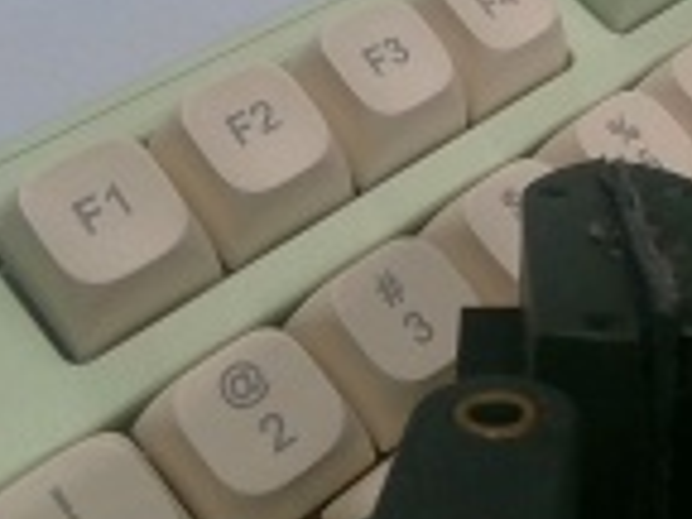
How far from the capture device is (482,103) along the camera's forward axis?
0.13 meters

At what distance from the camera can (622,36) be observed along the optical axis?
14.3 centimetres

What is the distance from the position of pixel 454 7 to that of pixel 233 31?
2.31 inches

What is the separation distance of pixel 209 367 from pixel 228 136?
0.087 ft

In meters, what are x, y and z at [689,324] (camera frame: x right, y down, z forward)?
(0.025, 0.005, 0.074)

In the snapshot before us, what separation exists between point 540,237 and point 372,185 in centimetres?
4.0

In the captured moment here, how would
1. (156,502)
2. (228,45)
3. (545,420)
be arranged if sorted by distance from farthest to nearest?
(228,45)
(156,502)
(545,420)

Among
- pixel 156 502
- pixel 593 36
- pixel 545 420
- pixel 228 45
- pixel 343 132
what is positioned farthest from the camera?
pixel 228 45

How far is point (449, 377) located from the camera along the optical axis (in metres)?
0.11

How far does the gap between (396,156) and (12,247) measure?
0.04 metres

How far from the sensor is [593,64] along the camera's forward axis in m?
0.14

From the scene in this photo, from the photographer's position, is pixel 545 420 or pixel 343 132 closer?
pixel 545 420

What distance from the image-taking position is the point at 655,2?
14.5 cm

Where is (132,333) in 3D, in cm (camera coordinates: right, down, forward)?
(-2.2, 0.8, 11.3)

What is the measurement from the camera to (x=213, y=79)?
0.411ft

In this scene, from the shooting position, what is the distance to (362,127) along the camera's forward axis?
0.12 metres

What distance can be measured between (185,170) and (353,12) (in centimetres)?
3.6

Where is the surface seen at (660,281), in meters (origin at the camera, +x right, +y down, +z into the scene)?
(0.025, 0.002, 0.079)

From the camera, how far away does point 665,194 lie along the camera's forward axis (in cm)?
9.2

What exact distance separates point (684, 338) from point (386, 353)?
1.56 inches

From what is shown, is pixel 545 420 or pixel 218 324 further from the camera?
pixel 218 324

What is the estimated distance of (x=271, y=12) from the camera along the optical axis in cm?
18.2
